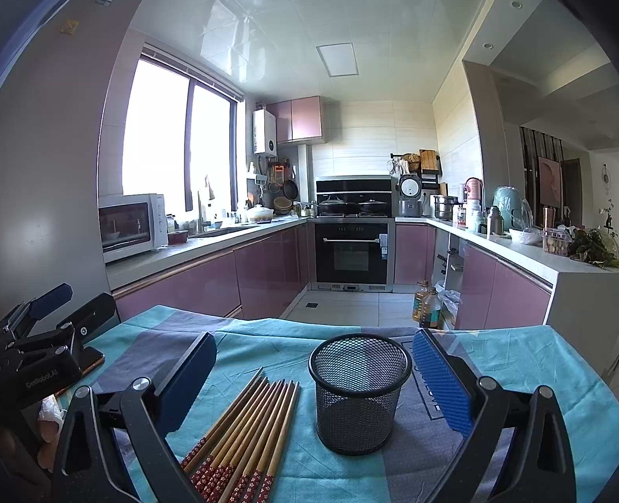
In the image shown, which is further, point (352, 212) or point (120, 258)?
point (352, 212)

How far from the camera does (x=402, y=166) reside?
250.7 centimetres

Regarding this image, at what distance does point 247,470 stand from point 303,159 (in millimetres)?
2964

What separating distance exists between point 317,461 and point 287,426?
0.06 m

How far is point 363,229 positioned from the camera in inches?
91.89

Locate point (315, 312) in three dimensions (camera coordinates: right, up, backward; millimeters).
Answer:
(49, -530, -2053)

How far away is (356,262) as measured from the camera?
242.6cm

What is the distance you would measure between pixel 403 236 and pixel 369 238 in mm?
334

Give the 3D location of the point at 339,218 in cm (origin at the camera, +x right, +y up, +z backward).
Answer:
(29.1, 32.3, -236.8)

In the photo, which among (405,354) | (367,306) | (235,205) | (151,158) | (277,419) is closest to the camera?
(405,354)

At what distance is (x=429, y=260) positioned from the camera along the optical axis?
2.21 m

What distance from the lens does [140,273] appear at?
635 mm

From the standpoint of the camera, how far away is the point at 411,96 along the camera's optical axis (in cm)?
222.2

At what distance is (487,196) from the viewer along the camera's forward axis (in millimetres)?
1384

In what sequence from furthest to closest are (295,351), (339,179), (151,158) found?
(339,179) → (151,158) → (295,351)

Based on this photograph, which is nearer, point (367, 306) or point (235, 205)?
point (367, 306)

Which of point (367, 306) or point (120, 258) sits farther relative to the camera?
point (367, 306)

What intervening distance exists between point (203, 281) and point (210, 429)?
0.83 meters

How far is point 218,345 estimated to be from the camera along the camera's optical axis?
35.7cm

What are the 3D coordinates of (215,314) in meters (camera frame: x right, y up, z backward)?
(-0.432, -0.281, -1.027)

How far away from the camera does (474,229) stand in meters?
1.21

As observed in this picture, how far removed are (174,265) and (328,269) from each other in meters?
1.86

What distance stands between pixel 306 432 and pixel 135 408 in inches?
8.45
